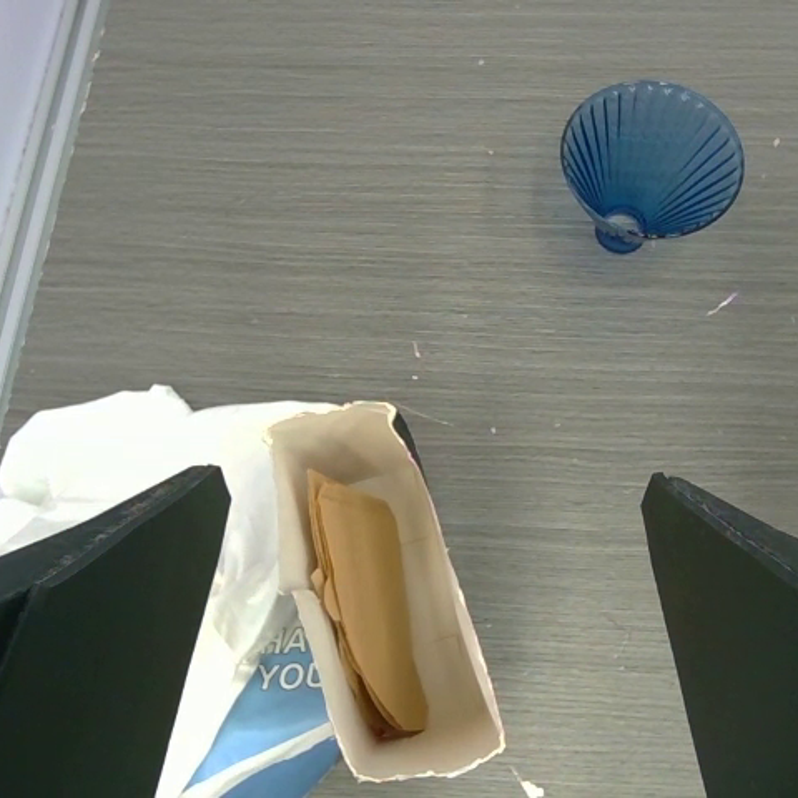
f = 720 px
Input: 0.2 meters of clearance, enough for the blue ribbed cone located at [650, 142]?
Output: yes
